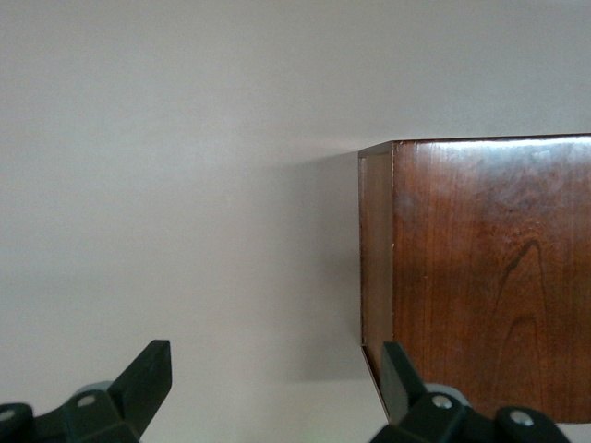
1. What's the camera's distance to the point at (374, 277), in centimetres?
50.6 cm
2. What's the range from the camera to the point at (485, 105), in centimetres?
57.9 cm
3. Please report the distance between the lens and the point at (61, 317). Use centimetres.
63.0 cm
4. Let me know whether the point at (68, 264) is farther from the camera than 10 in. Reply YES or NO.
YES
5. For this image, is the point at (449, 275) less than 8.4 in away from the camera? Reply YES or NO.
NO
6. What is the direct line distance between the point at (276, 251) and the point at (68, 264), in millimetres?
362 mm
